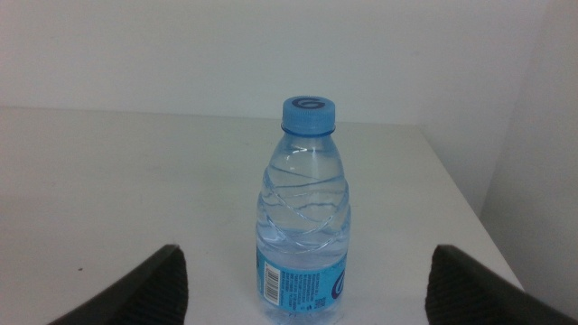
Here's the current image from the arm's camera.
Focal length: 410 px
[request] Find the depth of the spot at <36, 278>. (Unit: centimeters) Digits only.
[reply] 32.4
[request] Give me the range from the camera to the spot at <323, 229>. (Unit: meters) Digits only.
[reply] 0.248
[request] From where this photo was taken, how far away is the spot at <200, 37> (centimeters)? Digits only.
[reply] 59.1
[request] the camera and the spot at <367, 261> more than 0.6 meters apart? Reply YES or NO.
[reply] NO
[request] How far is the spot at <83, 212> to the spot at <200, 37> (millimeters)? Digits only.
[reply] 305
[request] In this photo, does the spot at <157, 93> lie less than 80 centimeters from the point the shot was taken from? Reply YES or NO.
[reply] YES
